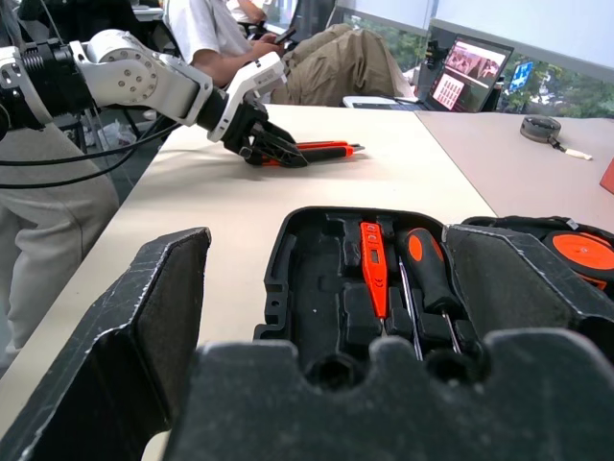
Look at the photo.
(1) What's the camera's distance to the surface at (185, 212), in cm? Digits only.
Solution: 37.9
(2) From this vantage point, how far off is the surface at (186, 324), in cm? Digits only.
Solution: 7.7
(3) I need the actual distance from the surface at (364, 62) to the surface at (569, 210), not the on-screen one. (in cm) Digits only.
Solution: 98.5
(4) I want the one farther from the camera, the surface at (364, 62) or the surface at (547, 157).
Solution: surface at (364, 62)
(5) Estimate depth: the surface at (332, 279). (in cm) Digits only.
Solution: 29.0
